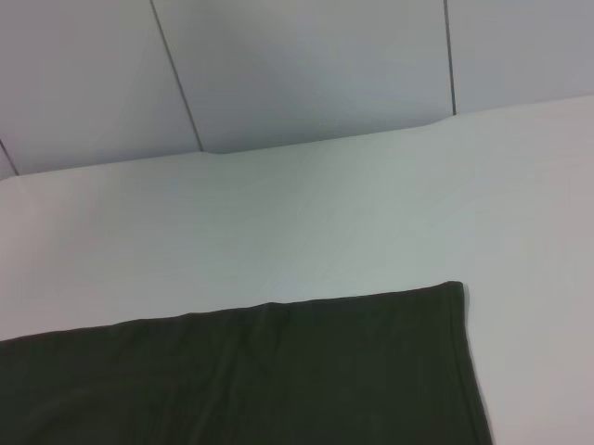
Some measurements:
**Question:** How do the spot at pixel x=96, y=160 and the spot at pixel x=167, y=405 compare, which is closer to the camera? Answer in a sentence.
**Answer:** That's the spot at pixel x=167, y=405.

**Question:** The spot at pixel x=418, y=311 is how far from the camera? Answer in cm. Tell me briefly.
**Answer:** Somewhere near 47.6 centimetres.

**Question:** Estimate the camera's range to the spot at pixel x=55, y=359. Answer in cm. Answer in a sentence.
**Answer:** The spot at pixel x=55, y=359 sits about 52.7 centimetres away.

**Question:** How far does the spot at pixel x=18, y=46 sit from the spot at pixel x=335, y=38? Answer in cm. Answer in a sentence.
**Answer:** They're about 48.6 centimetres apart.

**Question:** Measure the straight-line distance from the spot at pixel x=96, y=160 to the spot at pixel x=55, y=359. Answer in cm. Tell me briefly.
**Answer:** Best guess: 50.3 centimetres.

**Question:** How far is the spot at pixel x=335, y=38 from where the picture was taken? Answer in cm. Tell me briefly.
**Answer:** Around 77.4 centimetres.

